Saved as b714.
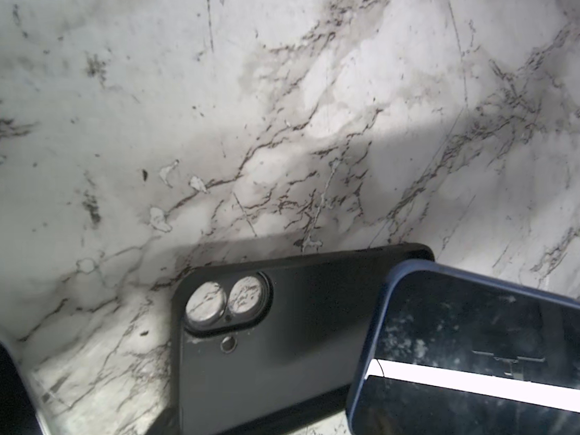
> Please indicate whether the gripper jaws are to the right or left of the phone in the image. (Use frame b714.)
Left
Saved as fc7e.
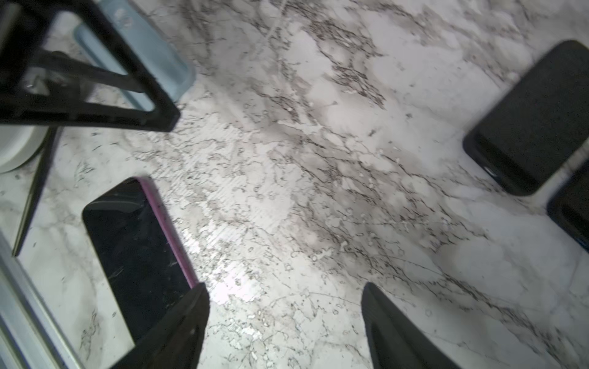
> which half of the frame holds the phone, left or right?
Left
